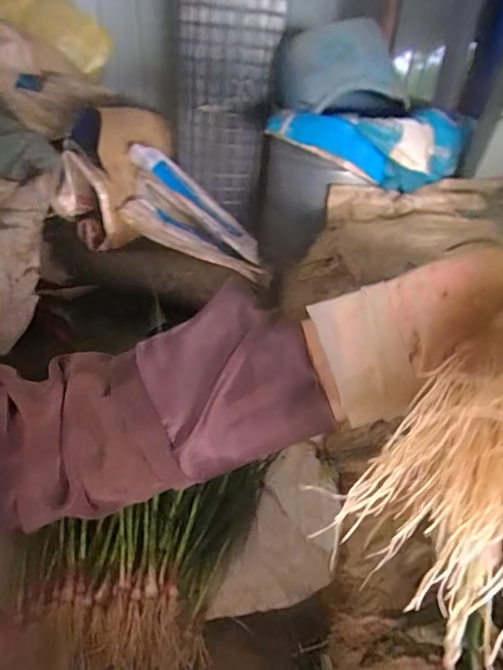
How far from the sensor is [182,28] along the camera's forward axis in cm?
122.0

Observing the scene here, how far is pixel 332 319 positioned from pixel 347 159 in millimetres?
1055

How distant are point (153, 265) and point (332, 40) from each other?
0.734m

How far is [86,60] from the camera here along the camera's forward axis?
1.416 metres

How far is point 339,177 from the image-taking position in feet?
3.955

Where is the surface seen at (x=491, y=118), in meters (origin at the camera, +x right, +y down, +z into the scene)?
(0.618, -0.557, 1.219)

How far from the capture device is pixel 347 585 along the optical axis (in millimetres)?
650

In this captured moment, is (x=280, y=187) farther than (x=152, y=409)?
Yes

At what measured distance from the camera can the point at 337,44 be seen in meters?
1.177

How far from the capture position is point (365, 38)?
112.5 cm

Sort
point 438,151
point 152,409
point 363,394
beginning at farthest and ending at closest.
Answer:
point 438,151 > point 152,409 > point 363,394

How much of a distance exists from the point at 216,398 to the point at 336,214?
1101 millimetres

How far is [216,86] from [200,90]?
4.7cm

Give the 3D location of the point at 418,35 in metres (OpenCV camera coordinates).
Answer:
(0.489, -0.879, 1.391)

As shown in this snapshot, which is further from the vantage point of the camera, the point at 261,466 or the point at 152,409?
the point at 261,466

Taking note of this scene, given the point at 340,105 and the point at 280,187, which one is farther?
the point at 280,187

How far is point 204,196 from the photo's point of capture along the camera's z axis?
1356 mm

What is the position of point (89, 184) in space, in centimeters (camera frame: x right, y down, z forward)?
(-42.0, -39.0, 122.7)

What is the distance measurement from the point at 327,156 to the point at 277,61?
32.9 centimetres

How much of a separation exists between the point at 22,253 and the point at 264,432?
0.819 metres

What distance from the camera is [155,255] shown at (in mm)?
1284

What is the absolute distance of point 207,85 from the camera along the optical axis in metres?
1.258

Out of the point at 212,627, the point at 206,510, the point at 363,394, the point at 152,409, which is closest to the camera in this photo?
the point at 363,394
